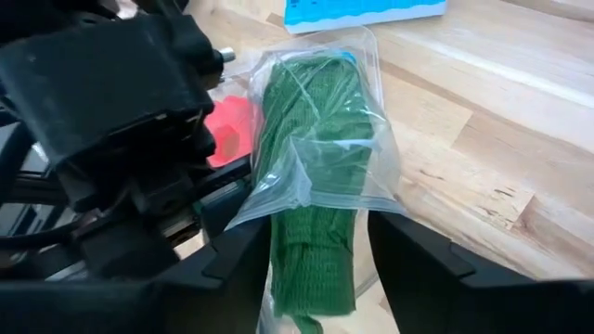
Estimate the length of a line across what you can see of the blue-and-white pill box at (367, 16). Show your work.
Physical size ≈ 16.1 cm
Edges: (285, 16), (420, 16)
Size in the image = 420 − 285 = 135 px
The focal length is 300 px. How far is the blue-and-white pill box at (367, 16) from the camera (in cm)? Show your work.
Distance = focal length × physical size / size in the image = 300 × 16.1 / 135 = 35.8 cm
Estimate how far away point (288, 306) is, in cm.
10.5
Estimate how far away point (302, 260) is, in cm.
10.6
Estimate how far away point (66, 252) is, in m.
0.123
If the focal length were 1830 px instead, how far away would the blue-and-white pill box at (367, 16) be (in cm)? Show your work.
Distance = focal length × physical size / size in the image = 1830 × 16.1 / 135 = 218.2 cm
